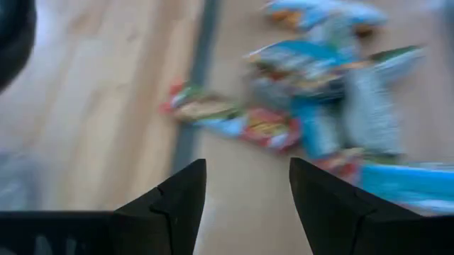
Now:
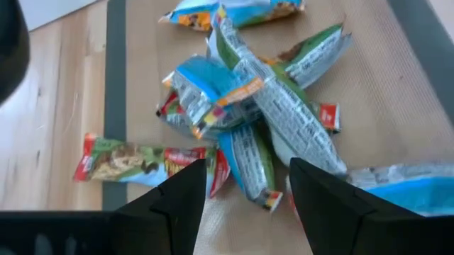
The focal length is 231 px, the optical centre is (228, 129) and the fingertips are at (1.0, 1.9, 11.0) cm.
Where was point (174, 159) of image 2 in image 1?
[255, 114]
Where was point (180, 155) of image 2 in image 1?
[262, 113]
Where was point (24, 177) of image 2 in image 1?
[106, 100]
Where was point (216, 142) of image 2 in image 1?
[296, 109]
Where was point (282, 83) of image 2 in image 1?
[366, 75]
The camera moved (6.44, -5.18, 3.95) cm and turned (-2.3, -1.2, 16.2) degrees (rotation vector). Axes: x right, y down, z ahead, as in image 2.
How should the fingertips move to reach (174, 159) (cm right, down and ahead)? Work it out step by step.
Match in image 1: (255, 114)
Lens distortion: small
Without the rotation = (255, 114) rotated by (2.3, 1.2, -16.2) degrees = (253, 97)
Parallax in x = 253 − 174 = 79 px
Pixels from centre = 253 − 228 = 25 px
Depth = (focal length × move right − pixels from centre × move ahead) / parallax = (231 × 6.44 − 25 × 3.95) / 79 = (1487.64 − 98.75) / 79 = 1388.89 / 79 = 17.6 cm
Right of the camera = (x − centre x) × depth / focal length = (174 − 228) × 17.6 / 231 = -4.1 cm
Down from the camera = (y − centre y) × depth / focal length = (159 − 129) × 17.6 / 231 = 2.3 cm
From the fingertips = (right, down, depth) − fingertips = (-4.1, 2.3, 17.6) − (1.0, 1.9, 11.0) = (-5.1, 0.4, 6.6) cm
Between the fingers? no
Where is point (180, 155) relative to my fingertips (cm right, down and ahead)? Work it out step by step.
Match in image 1: (262, 113)
Lens distortion: small
Without the rotation = (262, 113) rotated by (2.3, 1.2, -16.2) degrees = (260, 94)
Parallax in x = 260 − 180 = 80 px
Pixels from centre = 260 − 228 = 32 px
Depth = (focal length × move right − pixels from centre × move ahead) / parallax = (231 × 6.44 − 32 × 3.95) / 80 = (1487.64 − 126.4) / 80 = 1361.24 / 80 = 17.0 cm
Right of the camera = (x − centre x) × depth / focal length = (180 − 228) × 17.0 / 231 = -3.5 cm
Down from the camera = (y − centre y) × depth / focal length = (155 − 129) × 17.0 / 231 = 1.9 cm
From the fingertips = (right, down, depth) − fingertips = (-3.5, 1.9, 17.0) − (1.0, 1.9, 11.0) = (-4.5, 0.0, 6.0) cm
Between the fingers? no
